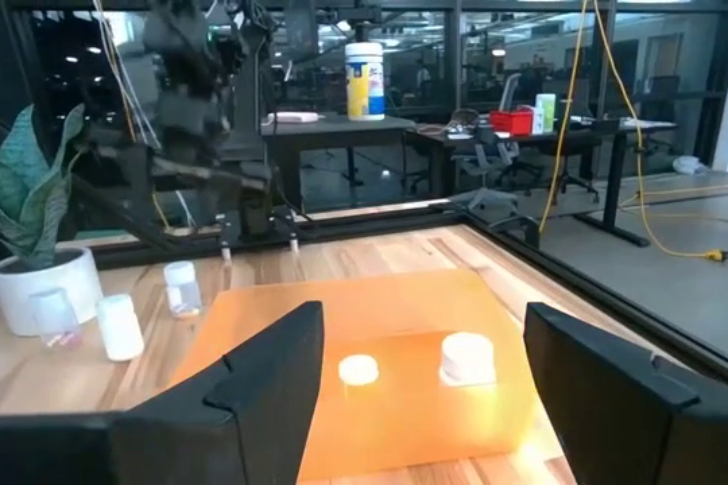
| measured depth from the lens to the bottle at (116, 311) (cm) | 42.4 |
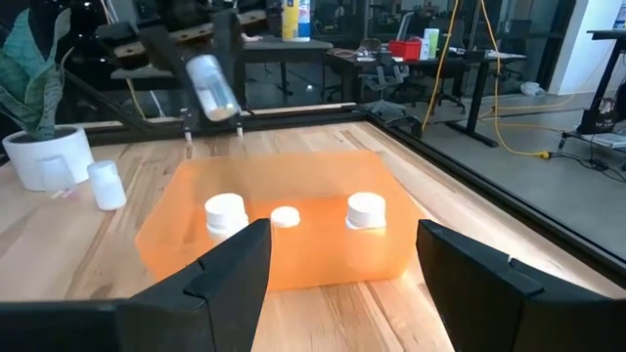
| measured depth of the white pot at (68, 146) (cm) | 46.6 |
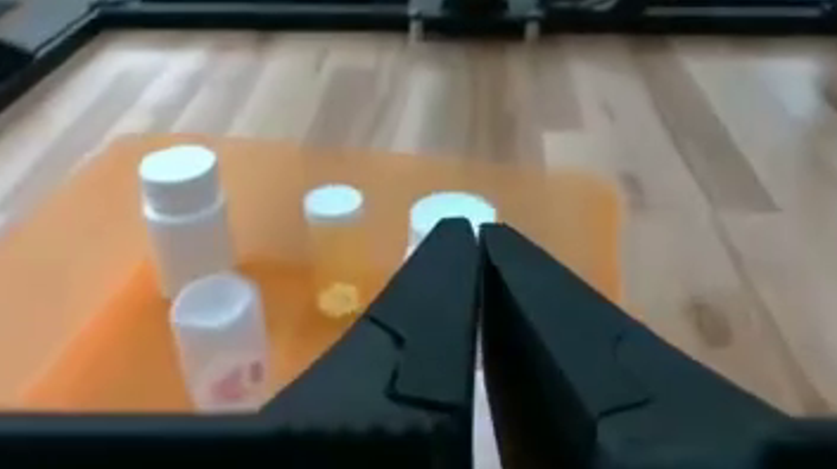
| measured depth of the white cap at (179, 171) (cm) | 36.3 |
